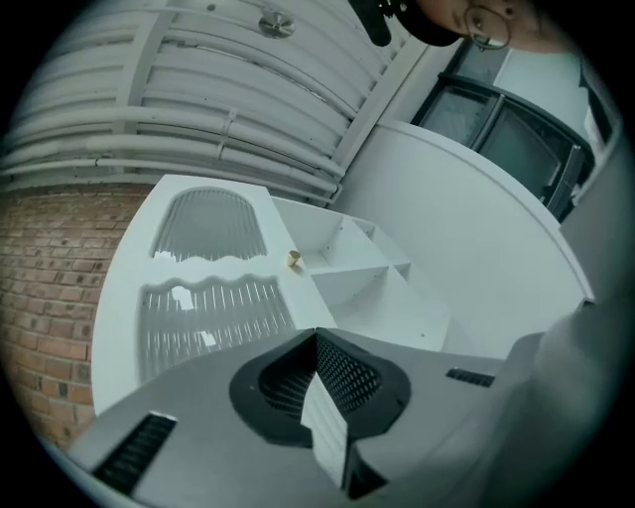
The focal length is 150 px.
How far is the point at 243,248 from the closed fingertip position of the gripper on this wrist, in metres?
0.18

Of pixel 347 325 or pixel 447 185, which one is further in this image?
pixel 447 185

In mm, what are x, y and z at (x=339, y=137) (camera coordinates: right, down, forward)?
(232, -1236, 1348)

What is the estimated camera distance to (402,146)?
39.14 inches

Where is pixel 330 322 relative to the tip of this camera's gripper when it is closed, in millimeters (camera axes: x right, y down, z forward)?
(11, 50, 99)

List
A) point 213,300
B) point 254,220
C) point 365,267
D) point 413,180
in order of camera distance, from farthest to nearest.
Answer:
point 413,180 → point 365,267 → point 254,220 → point 213,300

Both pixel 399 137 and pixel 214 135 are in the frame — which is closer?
pixel 214 135

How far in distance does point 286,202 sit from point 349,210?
3.444 feet

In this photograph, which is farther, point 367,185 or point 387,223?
point 367,185

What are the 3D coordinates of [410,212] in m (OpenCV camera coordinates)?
(0.687, -0.303, 0.991)

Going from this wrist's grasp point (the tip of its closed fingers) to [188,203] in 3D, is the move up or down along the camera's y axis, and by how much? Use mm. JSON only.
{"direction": "up", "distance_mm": 151}

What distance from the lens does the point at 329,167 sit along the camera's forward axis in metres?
1.11

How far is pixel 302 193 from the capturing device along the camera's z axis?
1217 mm

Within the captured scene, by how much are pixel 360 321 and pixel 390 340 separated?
14.4 cm

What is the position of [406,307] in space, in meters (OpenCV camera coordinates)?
(0.320, 0.195, 0.479)

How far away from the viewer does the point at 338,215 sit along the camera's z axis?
2.254 ft

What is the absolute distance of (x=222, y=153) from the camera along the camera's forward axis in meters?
0.71

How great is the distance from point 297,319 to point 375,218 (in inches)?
48.08

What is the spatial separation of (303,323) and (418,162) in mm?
1332

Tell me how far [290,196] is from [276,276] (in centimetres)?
120.2

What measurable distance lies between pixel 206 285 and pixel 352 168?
162.4cm

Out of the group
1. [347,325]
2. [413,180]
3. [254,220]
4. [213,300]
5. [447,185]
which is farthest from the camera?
[413,180]

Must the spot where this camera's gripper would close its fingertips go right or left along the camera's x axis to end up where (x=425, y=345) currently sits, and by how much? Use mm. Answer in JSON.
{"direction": "right", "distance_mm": 345}

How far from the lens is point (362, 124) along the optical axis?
1154 mm

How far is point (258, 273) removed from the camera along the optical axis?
0.712 ft

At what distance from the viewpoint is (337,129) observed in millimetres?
1274

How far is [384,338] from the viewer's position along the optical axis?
1.716 ft
